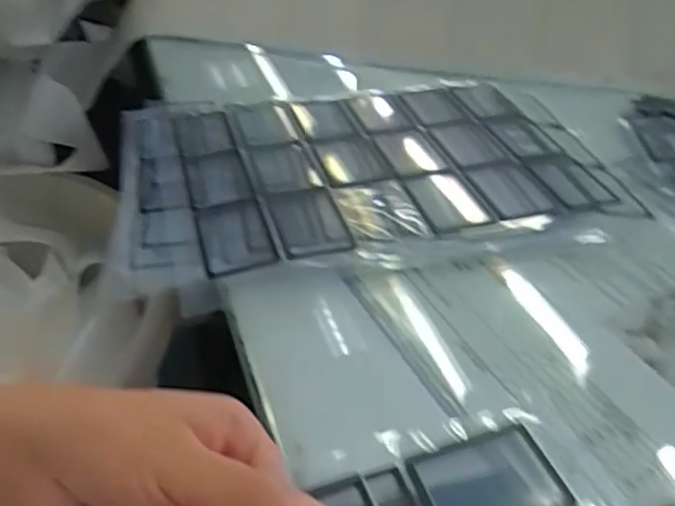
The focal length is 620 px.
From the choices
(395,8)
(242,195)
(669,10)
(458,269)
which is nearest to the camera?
(458,269)

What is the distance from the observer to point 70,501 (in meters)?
0.246

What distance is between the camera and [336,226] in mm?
382

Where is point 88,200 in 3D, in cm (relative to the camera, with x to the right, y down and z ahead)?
(-32.5, -6.8, 81.3)

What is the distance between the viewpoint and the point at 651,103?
0.500m

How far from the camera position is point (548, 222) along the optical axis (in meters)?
0.394

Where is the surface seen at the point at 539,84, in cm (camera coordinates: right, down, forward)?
(18.9, -15.7, 58.2)

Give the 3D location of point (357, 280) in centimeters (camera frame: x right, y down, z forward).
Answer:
(1.1, 1.6, 36.3)

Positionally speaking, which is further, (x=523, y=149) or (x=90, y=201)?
(x=90, y=201)

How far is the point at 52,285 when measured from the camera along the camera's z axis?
837 millimetres

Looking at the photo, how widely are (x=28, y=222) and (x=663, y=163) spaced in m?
0.765

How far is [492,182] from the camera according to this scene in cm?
44.5

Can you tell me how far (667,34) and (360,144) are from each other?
322 millimetres

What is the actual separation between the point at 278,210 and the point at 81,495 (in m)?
0.202

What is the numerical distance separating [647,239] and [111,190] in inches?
25.18

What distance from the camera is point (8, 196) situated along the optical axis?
32.70 inches

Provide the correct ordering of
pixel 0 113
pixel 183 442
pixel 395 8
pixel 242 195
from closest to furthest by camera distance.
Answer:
pixel 183 442 < pixel 242 195 < pixel 395 8 < pixel 0 113

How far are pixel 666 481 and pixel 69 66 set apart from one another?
860mm

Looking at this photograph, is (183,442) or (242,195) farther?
(242,195)

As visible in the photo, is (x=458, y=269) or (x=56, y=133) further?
(x=56, y=133)

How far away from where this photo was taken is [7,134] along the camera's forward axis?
84.7cm

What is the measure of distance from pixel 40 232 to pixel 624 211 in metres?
0.731

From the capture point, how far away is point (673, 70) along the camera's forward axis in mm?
588
